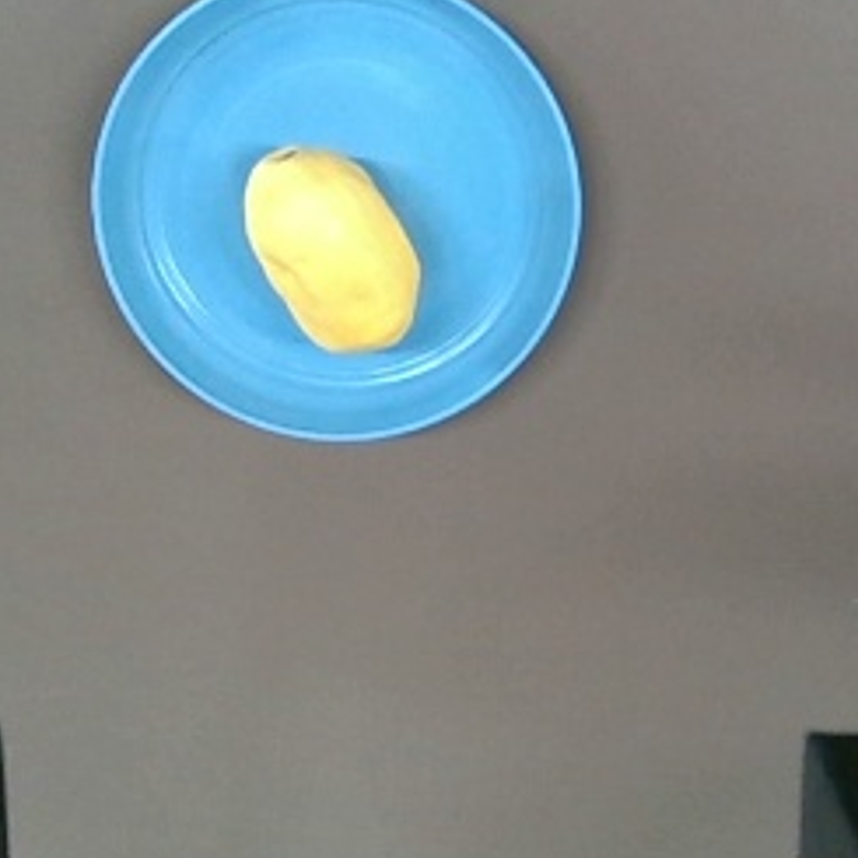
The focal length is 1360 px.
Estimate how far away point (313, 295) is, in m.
0.532
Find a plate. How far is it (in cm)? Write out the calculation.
Position in the image: (337, 54)
Opposite edges: (92, 201), (579, 201)
Apparent size = 579 - 92 = 487 px
True size ≈ 19.9 cm
Distance from the camera = focal length * true size / apparent size = 1360 * 19.9 / 487 = 55.6 cm
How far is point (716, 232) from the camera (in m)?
0.579
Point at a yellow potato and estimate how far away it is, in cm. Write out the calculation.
Position in the image: (330, 243)
Opposite edges: (270, 154), (394, 340)
Apparent size = sqrt((394 - 270)^2 + (340 - 154)^2) = 224 px
True size ≈ 8.8 cm
Distance from the camera = focal length * true size / apparent size = 1360 * 8.8 / 224 = 53.4 cm
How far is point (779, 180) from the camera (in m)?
0.574
